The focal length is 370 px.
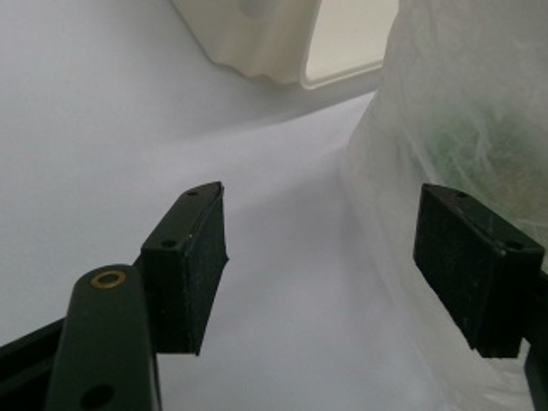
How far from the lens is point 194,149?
0.198m

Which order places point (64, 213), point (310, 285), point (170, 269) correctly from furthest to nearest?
point (310, 285), point (64, 213), point (170, 269)

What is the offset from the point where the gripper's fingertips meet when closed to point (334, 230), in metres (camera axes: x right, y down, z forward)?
(0.021, 0.012, 0.094)

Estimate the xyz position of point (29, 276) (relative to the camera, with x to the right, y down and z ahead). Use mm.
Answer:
(-97, 28, 150)

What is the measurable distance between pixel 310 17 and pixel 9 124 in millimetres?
149

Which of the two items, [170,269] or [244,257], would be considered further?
[244,257]

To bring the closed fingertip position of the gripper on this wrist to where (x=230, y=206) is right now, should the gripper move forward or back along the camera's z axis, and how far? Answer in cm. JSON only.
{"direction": "forward", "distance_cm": 8.1}

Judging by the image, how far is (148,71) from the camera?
207 mm

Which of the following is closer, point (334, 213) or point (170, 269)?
point (170, 269)

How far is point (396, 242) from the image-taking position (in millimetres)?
200

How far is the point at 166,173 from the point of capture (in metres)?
0.187

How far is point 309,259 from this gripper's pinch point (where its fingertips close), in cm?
8.6

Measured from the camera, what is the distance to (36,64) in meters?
0.187

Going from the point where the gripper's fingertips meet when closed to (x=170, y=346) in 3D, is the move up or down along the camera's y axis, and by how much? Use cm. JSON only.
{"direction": "down", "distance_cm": 2.8}

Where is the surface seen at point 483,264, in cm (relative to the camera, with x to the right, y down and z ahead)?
(4.4, 1.2, 7.6)

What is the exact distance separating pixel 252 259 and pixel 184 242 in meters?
0.110

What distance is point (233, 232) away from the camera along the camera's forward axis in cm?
18.7

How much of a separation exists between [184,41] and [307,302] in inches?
6.58

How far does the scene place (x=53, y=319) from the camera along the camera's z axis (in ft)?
0.482

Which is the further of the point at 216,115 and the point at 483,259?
the point at 216,115

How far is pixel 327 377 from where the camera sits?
172 mm

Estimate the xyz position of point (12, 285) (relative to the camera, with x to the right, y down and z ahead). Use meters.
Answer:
(-0.102, 0.031, 0.147)

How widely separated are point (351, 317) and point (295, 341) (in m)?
0.033

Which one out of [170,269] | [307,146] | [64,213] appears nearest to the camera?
[170,269]

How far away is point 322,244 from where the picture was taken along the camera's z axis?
0.655ft
